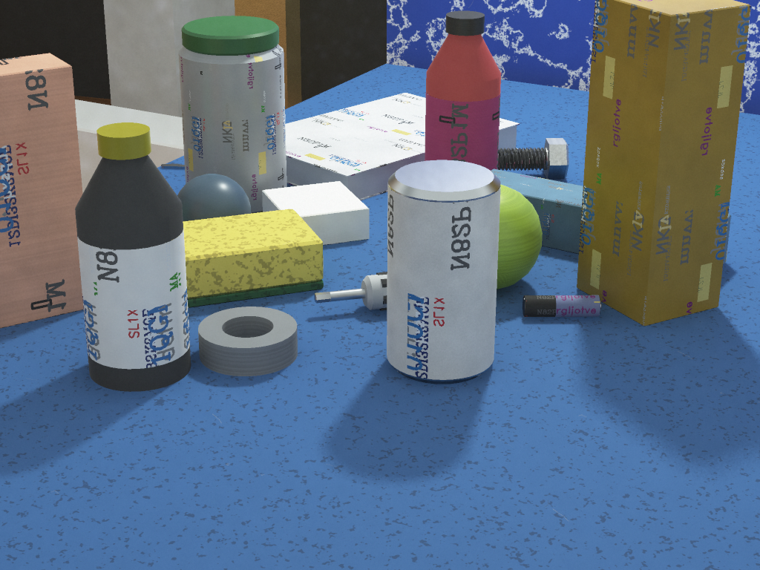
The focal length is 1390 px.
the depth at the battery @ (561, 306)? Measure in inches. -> 36.1 inches
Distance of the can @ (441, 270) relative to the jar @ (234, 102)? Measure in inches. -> 12.5 inches
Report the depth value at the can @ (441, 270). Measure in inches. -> 31.6 inches
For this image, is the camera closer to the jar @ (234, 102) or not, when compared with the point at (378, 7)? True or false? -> true
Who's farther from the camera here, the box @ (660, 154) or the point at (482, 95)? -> the point at (482, 95)
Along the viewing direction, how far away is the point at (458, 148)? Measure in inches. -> 43.0 inches
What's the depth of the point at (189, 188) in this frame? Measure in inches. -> 39.6 inches
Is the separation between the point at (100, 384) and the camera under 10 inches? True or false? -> false
